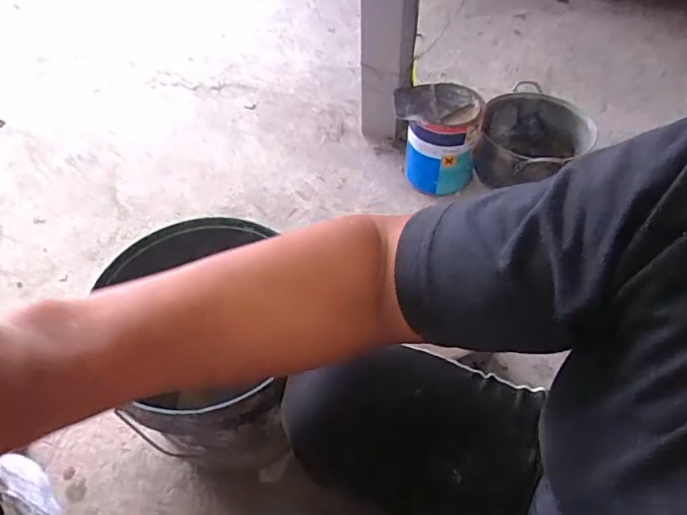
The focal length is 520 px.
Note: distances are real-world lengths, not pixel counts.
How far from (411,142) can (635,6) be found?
155.1cm

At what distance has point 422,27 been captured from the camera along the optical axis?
1881 mm

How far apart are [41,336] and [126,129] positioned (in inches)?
52.51

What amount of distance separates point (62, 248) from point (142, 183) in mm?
232

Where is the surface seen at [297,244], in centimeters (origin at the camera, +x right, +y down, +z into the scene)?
(-2.6, -0.7, 29.4)

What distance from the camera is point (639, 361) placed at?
0.746 ft

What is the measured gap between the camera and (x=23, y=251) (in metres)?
1.142

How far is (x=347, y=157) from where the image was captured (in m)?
1.320

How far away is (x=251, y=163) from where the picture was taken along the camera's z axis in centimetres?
132.4

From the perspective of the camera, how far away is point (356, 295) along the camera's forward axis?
29.5cm

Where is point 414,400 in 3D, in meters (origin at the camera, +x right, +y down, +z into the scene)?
(0.069, 0.139, 0.501)

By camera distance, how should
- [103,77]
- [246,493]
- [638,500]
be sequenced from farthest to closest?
[103,77], [246,493], [638,500]

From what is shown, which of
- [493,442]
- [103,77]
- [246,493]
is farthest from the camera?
[103,77]

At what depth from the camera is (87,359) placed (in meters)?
0.208

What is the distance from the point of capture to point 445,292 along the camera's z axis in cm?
28.8

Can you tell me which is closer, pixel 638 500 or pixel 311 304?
pixel 638 500

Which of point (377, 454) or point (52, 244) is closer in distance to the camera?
point (377, 454)

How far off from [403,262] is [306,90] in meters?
1.277

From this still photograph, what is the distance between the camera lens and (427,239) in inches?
11.58

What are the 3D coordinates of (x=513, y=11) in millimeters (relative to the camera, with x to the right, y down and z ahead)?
(631, -914, 1921)

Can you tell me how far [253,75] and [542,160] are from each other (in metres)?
0.916

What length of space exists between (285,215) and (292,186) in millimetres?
105

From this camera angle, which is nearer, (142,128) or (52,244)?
(52,244)
